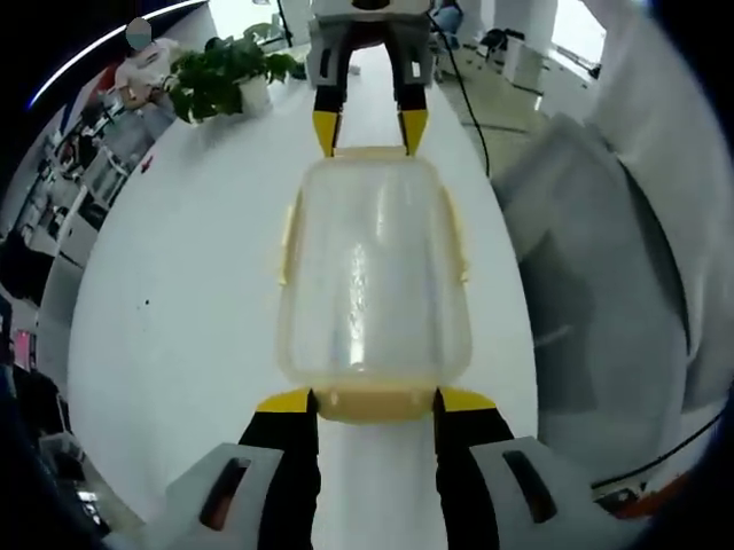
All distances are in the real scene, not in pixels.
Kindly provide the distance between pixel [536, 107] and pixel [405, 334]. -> Close to 335.7 centimeters.
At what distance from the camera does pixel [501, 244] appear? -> Roughly 29.1 centimeters from the viewpoint.
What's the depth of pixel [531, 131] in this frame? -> 166.2 centimeters from the camera.
